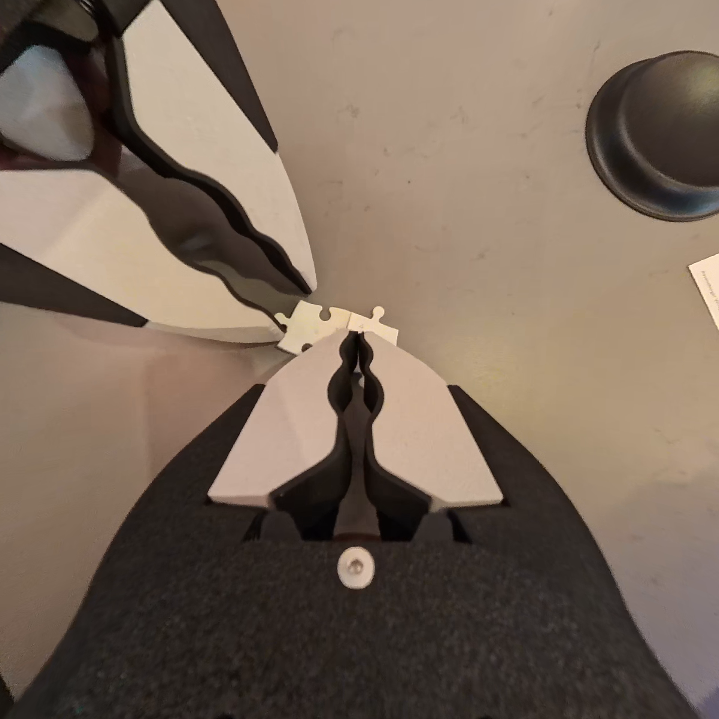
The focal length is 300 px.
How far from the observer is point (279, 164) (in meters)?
0.10

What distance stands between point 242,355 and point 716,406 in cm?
23.3

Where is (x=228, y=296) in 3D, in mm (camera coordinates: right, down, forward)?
(-46, -22, 107)

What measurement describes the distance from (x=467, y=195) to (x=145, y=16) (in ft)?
0.45

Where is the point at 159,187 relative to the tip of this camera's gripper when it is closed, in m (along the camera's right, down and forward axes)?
(-0.100, -0.076, 0.009)

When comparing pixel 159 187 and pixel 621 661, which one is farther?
pixel 159 187

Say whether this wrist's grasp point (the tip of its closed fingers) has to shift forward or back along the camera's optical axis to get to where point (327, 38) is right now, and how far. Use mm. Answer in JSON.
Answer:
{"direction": "forward", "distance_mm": 19}

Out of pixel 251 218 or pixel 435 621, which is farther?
pixel 251 218

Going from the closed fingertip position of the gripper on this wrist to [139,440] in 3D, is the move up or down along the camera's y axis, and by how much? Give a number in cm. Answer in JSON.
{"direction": "down", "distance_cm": 4.9}

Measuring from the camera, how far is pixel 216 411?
0.470ft

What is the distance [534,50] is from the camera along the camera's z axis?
16.3cm

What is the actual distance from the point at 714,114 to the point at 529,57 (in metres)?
0.09

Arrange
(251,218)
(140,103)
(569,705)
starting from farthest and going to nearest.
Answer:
(251,218) → (140,103) → (569,705)

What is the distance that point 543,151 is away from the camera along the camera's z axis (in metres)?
0.16

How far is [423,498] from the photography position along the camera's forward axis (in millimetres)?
64

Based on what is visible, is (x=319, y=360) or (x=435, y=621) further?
(x=319, y=360)

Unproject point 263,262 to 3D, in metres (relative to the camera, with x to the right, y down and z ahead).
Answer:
(-0.048, -0.048, 0.150)

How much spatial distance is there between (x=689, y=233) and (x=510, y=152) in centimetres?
10.1

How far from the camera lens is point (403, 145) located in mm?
157

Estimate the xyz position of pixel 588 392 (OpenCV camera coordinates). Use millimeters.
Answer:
(112, 16, 148)

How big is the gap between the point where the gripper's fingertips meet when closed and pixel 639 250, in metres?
0.15

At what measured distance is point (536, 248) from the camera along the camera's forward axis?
154mm

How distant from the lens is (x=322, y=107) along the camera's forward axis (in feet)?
0.52

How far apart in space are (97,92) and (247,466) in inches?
4.54

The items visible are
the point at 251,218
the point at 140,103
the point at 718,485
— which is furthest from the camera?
the point at 718,485

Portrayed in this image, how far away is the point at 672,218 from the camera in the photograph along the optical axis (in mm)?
155

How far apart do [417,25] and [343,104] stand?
6.2cm
